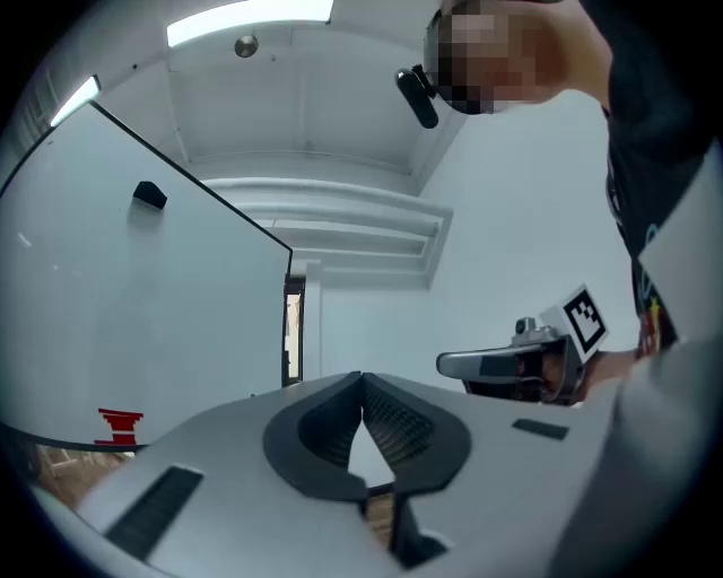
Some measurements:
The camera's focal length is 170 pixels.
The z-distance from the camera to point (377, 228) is 1.39 meters.
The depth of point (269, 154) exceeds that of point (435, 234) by 0.29 meters.
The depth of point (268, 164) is 1.56 meters.
